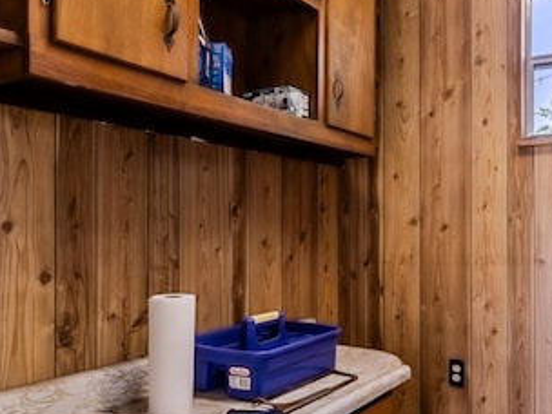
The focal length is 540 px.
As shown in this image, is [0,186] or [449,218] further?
[449,218]

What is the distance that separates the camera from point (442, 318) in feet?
7.45

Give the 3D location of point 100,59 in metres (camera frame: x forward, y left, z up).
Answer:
(1.30, 0.37, 0.32)

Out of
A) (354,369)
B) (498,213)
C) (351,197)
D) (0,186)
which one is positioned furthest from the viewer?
(351,197)

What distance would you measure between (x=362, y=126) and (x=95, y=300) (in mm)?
1113

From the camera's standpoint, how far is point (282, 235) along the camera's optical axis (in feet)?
7.41

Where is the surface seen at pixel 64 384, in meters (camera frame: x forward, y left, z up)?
(1.47, 0.52, -0.45)

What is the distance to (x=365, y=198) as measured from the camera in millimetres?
2518

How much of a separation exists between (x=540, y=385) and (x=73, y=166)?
71.5 inches

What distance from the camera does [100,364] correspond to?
1619 millimetres

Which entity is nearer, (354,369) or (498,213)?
(354,369)

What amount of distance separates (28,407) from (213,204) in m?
0.83

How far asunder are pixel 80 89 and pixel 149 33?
21 centimetres

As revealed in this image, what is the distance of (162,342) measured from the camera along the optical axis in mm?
1409

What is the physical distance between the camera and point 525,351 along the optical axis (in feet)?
6.66

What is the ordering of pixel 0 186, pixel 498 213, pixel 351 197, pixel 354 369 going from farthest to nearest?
pixel 351 197
pixel 498 213
pixel 354 369
pixel 0 186

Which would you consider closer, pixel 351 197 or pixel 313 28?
pixel 313 28

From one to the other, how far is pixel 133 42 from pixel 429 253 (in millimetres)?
1514

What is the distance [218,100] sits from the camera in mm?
1550

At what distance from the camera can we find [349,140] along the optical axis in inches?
80.4

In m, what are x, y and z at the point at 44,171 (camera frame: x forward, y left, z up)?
(1.53, 0.57, 0.09)

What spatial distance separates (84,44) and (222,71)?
52 centimetres

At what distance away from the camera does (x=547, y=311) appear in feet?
6.51
